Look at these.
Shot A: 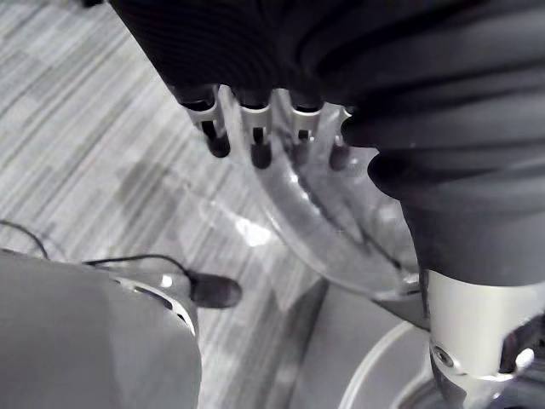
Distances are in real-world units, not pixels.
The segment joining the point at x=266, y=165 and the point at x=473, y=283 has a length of 145 millimeters.
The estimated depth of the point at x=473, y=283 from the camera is 63 millimeters.
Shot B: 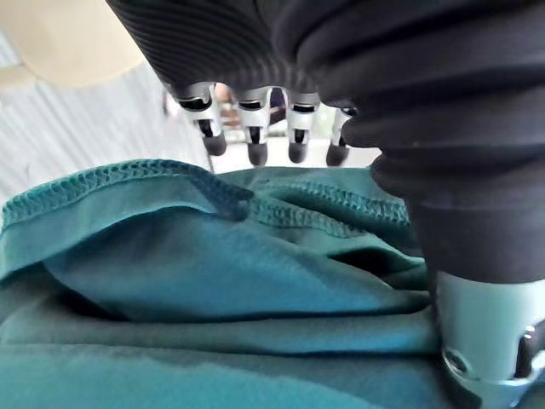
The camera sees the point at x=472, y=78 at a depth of 43 millimeters.
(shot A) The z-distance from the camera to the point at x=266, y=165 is 186 millimeters.
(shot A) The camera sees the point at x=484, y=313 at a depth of 68 millimeters.
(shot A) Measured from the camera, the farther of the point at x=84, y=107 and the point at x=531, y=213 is the point at x=84, y=107.
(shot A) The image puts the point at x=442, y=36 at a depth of 41 millimeters.
